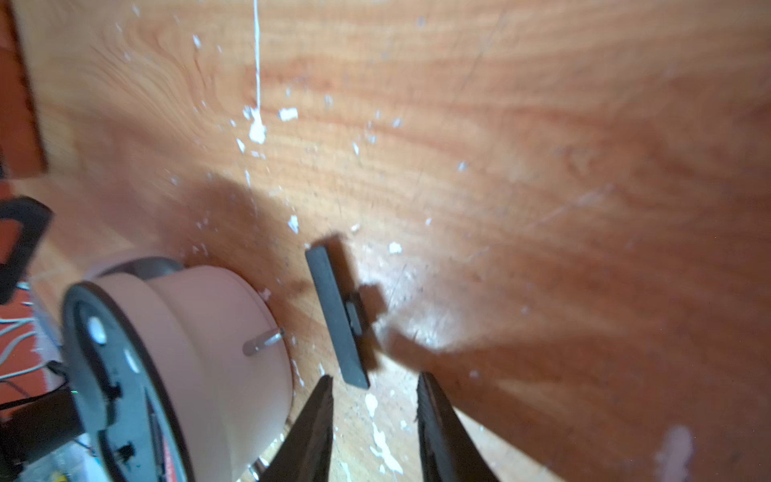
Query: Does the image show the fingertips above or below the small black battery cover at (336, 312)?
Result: The fingertips appear below the small black battery cover at (336, 312) in the image.
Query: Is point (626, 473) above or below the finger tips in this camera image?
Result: Point (626, 473) appears below the finger tips in the camera image.
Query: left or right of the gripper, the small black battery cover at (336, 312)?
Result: Confirmed: left.
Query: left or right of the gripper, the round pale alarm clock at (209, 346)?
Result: Confirmed: left.
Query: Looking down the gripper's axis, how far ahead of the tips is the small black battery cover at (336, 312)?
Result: Something like 2.2 centimeters.
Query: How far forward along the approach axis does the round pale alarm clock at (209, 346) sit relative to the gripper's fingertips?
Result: About 1.6 centimeters, forward only.
